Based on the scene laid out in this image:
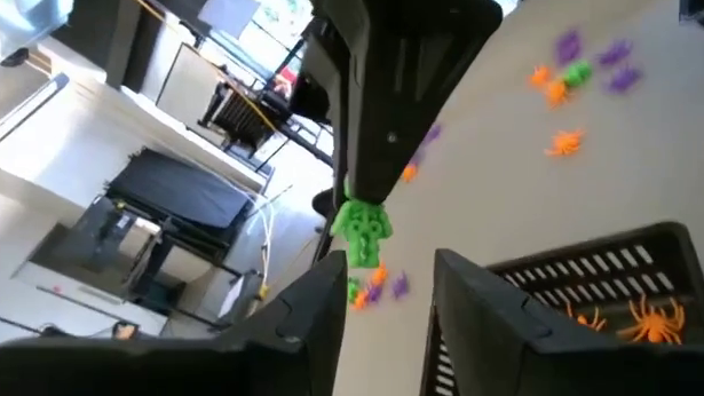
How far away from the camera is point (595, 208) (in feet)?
0.857

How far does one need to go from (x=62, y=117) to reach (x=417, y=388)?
4619 millimetres

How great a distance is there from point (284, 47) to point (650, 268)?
335.7cm

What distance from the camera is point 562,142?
1.039 ft

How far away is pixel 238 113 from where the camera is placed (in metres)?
2.236

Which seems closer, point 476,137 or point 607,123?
point 607,123

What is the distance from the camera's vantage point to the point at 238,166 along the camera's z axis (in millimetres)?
4198

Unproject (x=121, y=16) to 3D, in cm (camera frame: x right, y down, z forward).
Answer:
(-202.9, -160.0, 325.7)

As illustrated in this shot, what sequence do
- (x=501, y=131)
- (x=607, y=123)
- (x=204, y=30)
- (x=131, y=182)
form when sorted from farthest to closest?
1. (x=131, y=182)
2. (x=204, y=30)
3. (x=501, y=131)
4. (x=607, y=123)

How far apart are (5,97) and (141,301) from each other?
2348mm

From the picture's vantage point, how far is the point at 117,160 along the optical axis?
3.818 metres

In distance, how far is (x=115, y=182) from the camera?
139.38 inches

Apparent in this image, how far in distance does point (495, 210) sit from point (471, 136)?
124 mm

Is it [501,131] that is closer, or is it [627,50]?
[627,50]

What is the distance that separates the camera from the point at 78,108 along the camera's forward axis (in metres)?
3.788

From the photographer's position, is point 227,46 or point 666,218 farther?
point 227,46

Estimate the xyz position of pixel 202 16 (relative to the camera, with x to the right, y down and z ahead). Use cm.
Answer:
(-121.1, -146.6, 299.2)

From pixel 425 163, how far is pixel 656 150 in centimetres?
26.1

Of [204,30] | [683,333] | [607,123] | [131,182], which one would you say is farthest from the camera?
[131,182]

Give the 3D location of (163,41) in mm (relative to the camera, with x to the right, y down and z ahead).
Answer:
(-1712, -1416, 3352)

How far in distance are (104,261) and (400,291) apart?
3.836 meters

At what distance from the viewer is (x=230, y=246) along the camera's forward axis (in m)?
3.587

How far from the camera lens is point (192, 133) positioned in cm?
409.2
